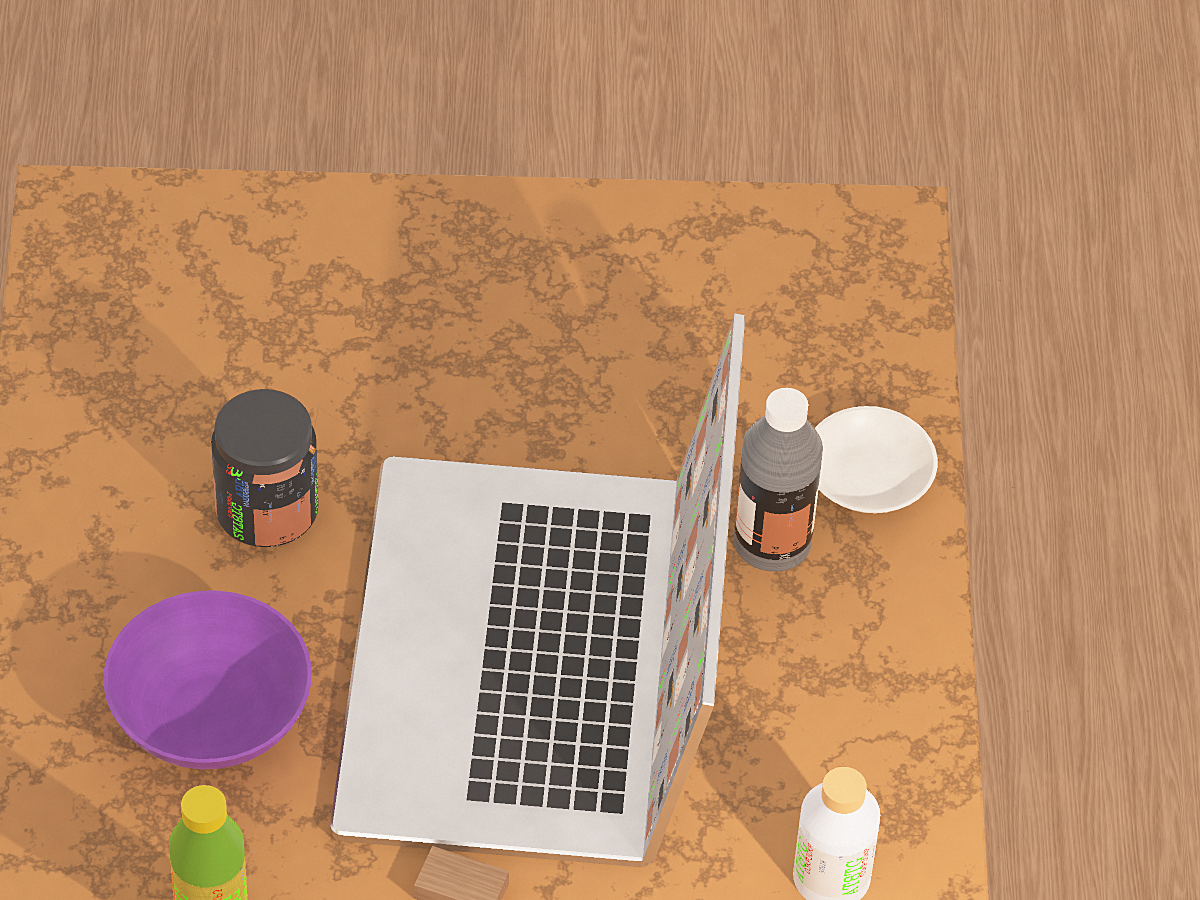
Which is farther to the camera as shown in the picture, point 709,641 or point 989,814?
point 989,814

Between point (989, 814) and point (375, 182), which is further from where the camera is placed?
point (989, 814)

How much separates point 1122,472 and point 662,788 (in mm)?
1298

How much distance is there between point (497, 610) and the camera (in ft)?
10.55

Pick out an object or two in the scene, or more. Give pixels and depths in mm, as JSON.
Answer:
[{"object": "block", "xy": [459, 878], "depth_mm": 3071}, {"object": "bowl", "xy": [875, 459], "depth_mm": 3322}]

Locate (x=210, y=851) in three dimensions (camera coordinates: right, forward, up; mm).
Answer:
(-261, 2947, -269)

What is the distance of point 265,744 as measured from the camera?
10.156 ft

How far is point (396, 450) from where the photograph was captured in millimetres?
3318

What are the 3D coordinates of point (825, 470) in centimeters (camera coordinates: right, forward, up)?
(17.0, 331.2, -1.5)

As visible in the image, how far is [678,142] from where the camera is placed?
4482 millimetres

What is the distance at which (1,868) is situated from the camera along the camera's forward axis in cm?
308.5

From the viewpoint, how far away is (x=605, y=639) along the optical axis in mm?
3203

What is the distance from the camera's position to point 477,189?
3.48m

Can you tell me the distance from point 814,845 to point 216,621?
475mm

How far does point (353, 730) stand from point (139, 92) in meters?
1.49

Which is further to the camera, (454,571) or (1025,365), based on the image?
(1025,365)

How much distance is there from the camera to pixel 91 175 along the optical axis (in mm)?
3472

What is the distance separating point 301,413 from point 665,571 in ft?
0.96
